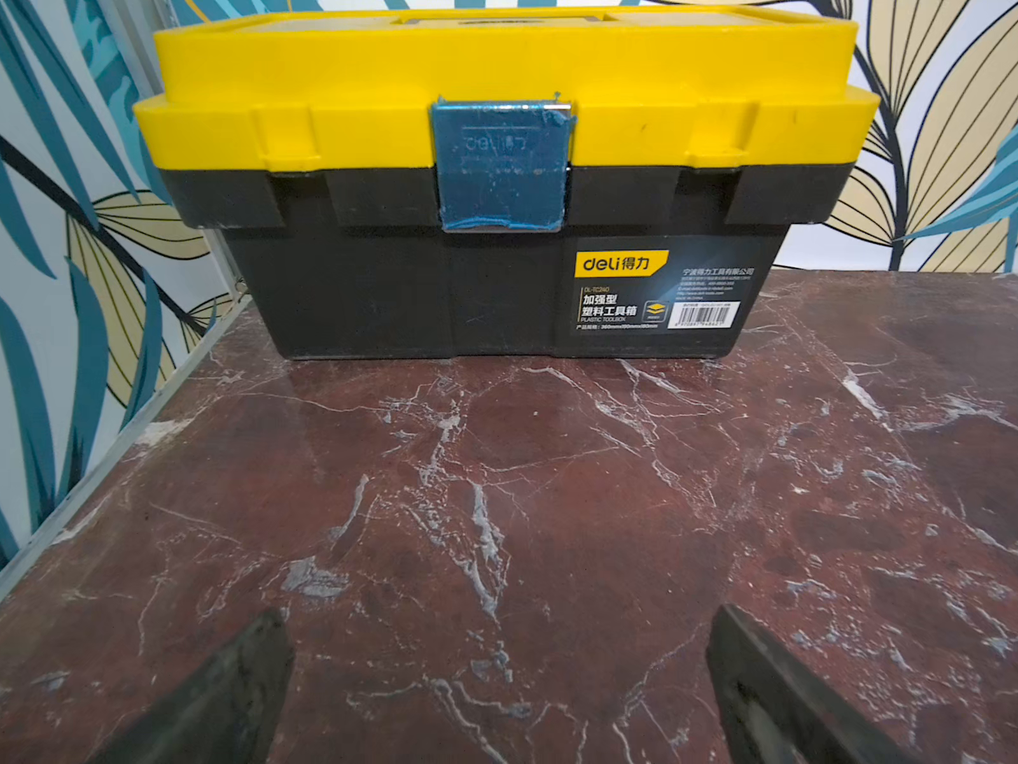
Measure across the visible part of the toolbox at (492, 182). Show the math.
Real span ≈ 34.0 cm
Endpoints: (165, 183), (846, 181)
Span in the image = √((846 − 165)² + (183 − 181)²) = 681 px
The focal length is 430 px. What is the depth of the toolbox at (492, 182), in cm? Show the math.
Depth = focal length × real span ÷ span in the image = 430 × 34.0 ÷ 681 = 21.5 cm
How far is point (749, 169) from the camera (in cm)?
20.8
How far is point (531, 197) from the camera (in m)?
0.217
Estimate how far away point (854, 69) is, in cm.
33.7
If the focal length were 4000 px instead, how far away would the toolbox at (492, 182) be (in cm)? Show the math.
Depth = focal length × real span ÷ span in the image = 4000 × 34.0 ÷ 681 = 199.7 cm
